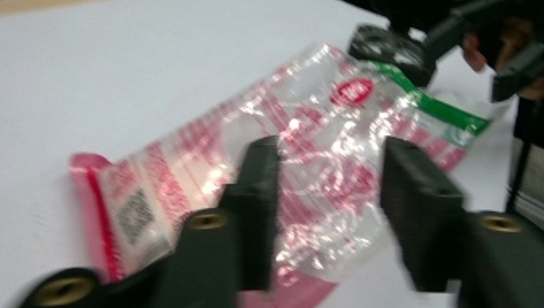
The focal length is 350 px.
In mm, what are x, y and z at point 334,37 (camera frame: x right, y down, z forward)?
(92, -168, 496)

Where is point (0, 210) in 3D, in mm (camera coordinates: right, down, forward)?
(-156, 32, 216)

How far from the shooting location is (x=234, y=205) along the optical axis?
0.076 metres

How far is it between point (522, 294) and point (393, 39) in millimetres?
279

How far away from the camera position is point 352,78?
0.687 ft

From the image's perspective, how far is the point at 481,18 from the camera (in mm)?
246

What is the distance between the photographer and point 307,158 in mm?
187

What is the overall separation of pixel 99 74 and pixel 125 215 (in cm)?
20.1

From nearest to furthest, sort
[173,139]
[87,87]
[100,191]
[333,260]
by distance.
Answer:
[333,260] → [173,139] → [100,191] → [87,87]

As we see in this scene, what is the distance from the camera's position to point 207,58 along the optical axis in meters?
0.391

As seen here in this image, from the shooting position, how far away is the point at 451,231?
0.071 metres

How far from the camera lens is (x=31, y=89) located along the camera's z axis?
303 millimetres

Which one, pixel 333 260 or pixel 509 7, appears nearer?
pixel 333 260

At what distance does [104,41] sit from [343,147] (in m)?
0.312

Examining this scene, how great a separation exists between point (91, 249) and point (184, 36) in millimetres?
290

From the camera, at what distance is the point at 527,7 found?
0.794 feet

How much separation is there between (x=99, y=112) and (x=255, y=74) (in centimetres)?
15.8

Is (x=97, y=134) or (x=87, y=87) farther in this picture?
(x=87, y=87)

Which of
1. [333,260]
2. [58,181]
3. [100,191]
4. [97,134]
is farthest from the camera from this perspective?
[97,134]

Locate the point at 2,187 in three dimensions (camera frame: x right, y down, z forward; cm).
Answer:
(-16.4, 2.1, 22.8)

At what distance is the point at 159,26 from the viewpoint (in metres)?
0.428

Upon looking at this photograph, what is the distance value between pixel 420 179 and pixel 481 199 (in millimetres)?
256

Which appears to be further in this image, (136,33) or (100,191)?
(136,33)
